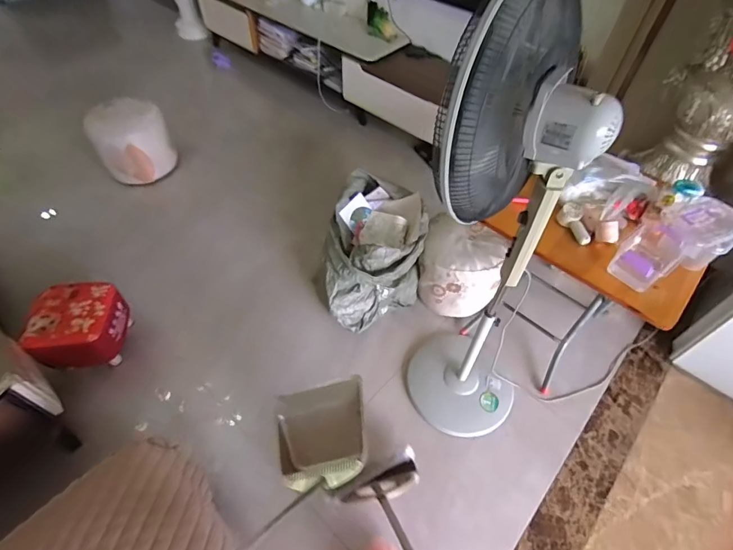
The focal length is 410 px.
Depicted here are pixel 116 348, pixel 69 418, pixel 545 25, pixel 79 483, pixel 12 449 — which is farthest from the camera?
pixel 116 348

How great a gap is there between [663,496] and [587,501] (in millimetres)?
292

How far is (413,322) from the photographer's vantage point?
5.633 feet

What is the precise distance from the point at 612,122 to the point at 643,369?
145.7 cm

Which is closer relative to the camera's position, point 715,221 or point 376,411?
point 715,221

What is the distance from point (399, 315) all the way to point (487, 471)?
659 millimetres

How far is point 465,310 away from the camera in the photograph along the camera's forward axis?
170.1cm

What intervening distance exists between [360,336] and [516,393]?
2.119ft

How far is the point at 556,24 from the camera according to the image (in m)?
0.633

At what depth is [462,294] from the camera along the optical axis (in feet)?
5.463

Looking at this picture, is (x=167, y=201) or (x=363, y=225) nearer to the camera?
(x=363, y=225)

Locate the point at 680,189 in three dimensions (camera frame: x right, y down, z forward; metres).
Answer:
(0.880, -0.239, 1.145)

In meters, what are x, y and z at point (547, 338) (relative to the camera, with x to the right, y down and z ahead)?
(0.712, 0.251, 1.609)

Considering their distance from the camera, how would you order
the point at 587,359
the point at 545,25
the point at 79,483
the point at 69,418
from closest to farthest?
the point at 545,25
the point at 79,483
the point at 69,418
the point at 587,359

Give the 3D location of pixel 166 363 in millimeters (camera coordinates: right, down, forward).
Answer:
(-783, 347, 1602)

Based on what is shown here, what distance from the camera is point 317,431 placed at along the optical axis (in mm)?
1114

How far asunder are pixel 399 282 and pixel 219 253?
1.394 meters

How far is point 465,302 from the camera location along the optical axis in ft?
5.503

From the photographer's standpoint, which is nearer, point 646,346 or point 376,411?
point 376,411

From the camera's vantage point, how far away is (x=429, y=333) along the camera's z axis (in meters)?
1.688

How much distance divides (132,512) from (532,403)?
52.73 inches

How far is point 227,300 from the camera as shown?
1755 millimetres

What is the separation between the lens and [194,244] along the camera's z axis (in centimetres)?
253.3
